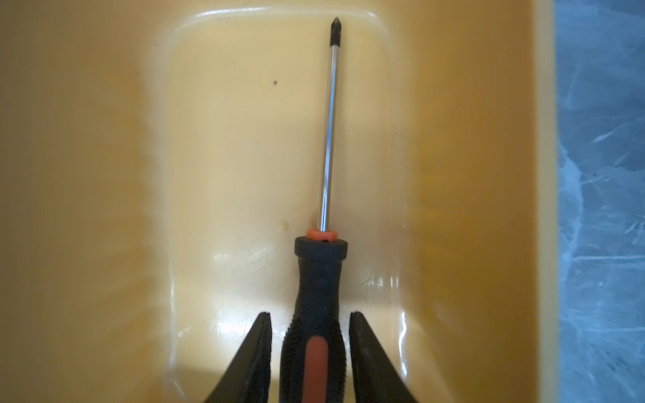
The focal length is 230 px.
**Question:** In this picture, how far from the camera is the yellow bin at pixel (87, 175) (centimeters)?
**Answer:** 9.4 centimetres

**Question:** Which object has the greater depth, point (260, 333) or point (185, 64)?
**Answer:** point (185, 64)

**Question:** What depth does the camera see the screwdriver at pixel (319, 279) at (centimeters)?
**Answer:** 9.9 centimetres

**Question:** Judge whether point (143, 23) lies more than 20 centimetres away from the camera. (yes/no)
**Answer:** no

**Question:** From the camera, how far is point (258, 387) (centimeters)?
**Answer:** 7.5 centimetres

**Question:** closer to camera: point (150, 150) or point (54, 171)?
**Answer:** point (54, 171)

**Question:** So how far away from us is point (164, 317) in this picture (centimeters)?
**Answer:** 12.5 centimetres

